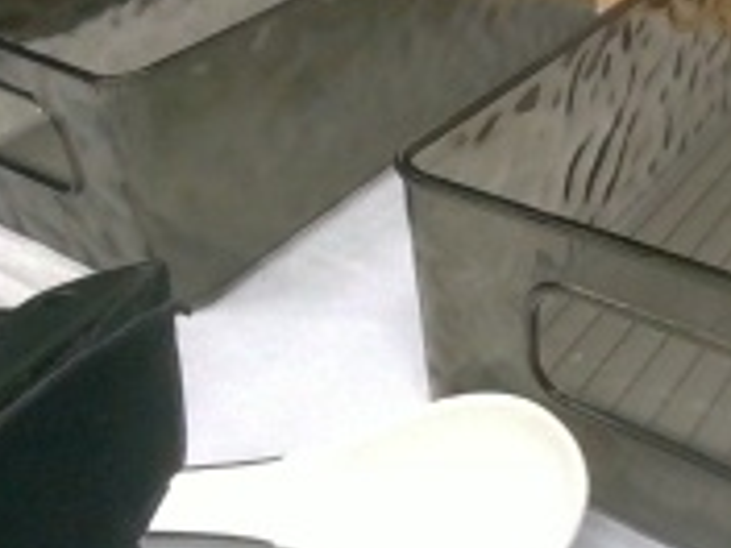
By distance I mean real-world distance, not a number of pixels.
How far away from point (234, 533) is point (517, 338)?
0.074m

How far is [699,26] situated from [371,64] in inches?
4.35

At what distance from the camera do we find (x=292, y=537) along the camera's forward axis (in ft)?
0.652

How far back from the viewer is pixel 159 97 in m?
0.242

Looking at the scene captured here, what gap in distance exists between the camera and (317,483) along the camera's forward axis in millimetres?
201

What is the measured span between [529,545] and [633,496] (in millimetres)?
27

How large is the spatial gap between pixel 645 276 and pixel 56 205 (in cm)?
20.0

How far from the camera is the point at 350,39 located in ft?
0.942

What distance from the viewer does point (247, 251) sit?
28.7 centimetres

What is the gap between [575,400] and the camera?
184 mm

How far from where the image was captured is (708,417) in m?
0.216

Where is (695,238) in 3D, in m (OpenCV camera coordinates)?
(0.104, -0.011, 0.271)

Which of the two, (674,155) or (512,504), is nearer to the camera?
(512,504)

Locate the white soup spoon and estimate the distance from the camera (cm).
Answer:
[400,500], 19.6 cm

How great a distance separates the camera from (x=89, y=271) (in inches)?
11.99

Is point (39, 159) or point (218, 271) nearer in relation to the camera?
point (218, 271)

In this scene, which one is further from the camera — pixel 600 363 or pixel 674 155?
pixel 674 155

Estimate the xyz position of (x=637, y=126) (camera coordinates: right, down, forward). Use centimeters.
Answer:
(8.5, -4.6, 27.1)
